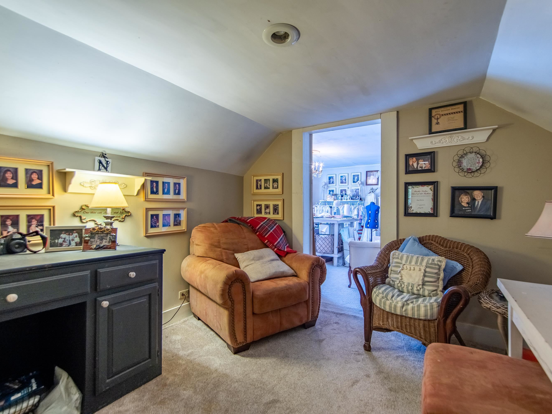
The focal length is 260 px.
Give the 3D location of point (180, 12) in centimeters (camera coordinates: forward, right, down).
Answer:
(130, -48, -97)

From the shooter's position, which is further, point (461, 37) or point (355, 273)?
point (355, 273)

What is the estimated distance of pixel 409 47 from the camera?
64.2 inches

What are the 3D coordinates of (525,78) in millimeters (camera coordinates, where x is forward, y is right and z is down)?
(1648, 1563, -804)

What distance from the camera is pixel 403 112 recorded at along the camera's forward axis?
2709 mm

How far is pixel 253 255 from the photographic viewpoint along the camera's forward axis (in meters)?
2.76

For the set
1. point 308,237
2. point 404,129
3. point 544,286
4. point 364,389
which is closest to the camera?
point 544,286

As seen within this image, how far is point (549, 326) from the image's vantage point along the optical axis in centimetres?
88

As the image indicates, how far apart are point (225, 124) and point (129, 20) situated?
4.80 ft

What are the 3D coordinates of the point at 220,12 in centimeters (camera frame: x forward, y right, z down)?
(131, -28, -98)

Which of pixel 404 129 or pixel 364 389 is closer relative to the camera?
pixel 364 389

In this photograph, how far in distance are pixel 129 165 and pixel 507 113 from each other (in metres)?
3.39

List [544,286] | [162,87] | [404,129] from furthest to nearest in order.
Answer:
[404,129]
[162,87]
[544,286]

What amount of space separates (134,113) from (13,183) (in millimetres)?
932

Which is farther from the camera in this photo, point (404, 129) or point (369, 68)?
point (404, 129)

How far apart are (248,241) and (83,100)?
1944 millimetres

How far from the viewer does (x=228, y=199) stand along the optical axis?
351 cm

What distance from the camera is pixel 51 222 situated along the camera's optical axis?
186cm

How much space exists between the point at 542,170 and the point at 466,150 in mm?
544

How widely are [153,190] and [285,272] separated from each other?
1.55 meters

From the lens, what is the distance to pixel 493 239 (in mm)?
2310

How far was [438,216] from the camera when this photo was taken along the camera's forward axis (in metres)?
2.54

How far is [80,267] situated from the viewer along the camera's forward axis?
1464 mm
